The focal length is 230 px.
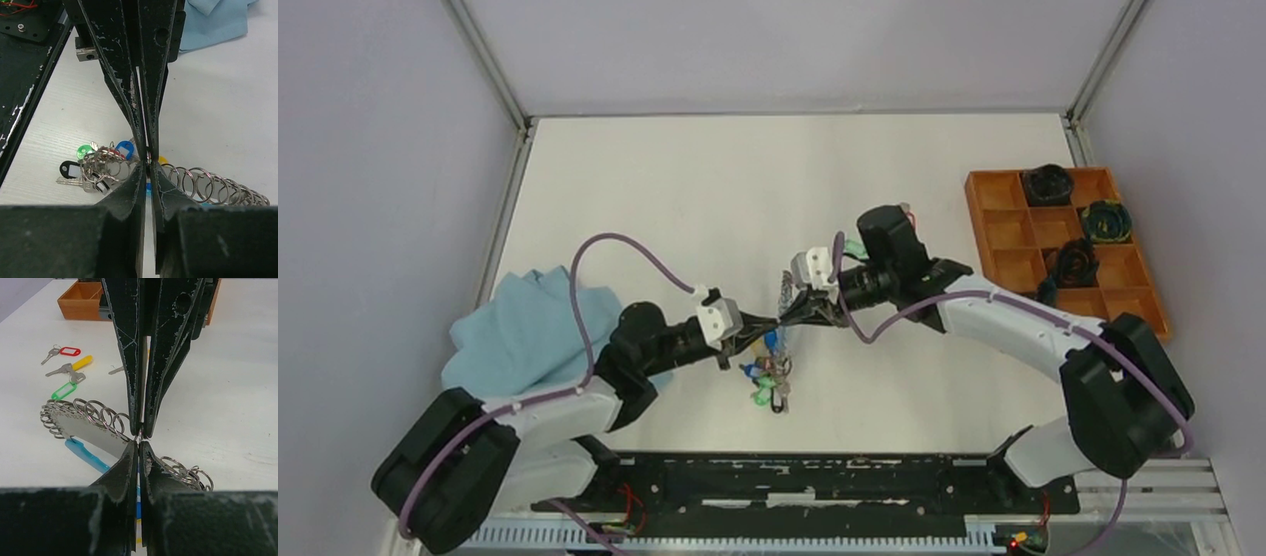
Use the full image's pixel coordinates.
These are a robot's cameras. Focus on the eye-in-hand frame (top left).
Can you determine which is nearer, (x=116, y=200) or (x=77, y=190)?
(x=116, y=200)

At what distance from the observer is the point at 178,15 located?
0.138 m

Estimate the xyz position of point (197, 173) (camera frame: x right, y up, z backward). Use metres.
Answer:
(0.076, -0.045, -0.290)

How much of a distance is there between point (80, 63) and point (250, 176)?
0.290m

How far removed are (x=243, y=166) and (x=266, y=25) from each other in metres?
0.285

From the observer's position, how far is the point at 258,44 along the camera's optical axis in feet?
1.270

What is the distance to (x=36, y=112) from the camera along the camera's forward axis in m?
0.306

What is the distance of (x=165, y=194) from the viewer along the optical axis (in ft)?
0.293

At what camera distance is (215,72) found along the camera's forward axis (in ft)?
1.168

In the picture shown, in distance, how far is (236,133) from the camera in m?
0.320

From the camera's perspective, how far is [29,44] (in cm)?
33.9

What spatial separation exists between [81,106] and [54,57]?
0.301 ft

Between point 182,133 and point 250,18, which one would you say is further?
point 250,18

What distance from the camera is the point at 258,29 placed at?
1.310 feet

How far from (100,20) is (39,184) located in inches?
8.73

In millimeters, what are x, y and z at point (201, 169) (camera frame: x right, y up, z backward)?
(80, -40, -287)

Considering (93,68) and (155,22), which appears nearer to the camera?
(155,22)
